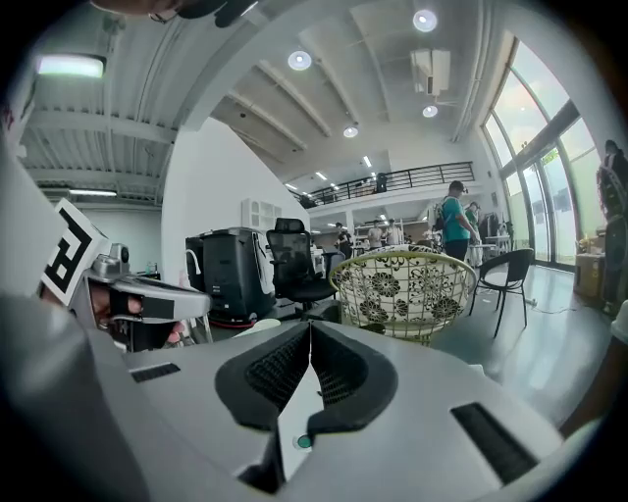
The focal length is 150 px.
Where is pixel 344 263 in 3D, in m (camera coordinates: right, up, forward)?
(0.094, -0.038, 0.420)

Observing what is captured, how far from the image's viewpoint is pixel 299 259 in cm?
152.9

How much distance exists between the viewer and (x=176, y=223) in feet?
3.903

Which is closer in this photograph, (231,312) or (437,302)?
(437,302)

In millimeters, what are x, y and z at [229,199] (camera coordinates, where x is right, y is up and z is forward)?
(-1580, 961, 2525)

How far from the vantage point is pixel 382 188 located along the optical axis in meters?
5.031

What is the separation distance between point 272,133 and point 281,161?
1327 millimetres

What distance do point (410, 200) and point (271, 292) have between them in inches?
204.63

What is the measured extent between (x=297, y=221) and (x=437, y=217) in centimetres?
199.6

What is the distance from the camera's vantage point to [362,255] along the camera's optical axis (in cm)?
37.5

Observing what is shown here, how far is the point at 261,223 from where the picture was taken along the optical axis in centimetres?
298.8

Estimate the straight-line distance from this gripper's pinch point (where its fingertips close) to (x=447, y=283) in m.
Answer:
0.393

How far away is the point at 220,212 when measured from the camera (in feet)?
7.686

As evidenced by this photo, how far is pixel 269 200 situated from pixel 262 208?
52.6cm

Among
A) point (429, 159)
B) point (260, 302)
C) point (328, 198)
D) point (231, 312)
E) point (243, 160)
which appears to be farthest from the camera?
point (328, 198)

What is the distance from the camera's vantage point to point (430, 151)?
3771mm

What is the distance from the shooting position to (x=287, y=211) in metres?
3.989

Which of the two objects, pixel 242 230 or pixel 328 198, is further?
pixel 328 198

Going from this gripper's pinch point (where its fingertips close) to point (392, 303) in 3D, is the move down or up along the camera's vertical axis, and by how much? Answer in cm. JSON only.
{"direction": "down", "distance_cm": 9.5}

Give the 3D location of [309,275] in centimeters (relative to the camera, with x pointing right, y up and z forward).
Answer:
(-2.8, -25.5, 149.3)

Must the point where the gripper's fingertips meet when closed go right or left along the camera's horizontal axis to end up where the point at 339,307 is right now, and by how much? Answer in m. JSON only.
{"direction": "right", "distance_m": 0.064}

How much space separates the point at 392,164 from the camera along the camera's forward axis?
14.874ft

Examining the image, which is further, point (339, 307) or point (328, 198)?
point (328, 198)

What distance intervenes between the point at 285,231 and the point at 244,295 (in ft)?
2.567

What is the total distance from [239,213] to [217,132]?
1.771m

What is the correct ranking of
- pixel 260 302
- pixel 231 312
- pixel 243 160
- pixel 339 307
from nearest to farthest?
1. pixel 339 307
2. pixel 231 312
3. pixel 260 302
4. pixel 243 160

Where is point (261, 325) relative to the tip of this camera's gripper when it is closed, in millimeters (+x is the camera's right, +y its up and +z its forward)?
(-144, -171, 296)
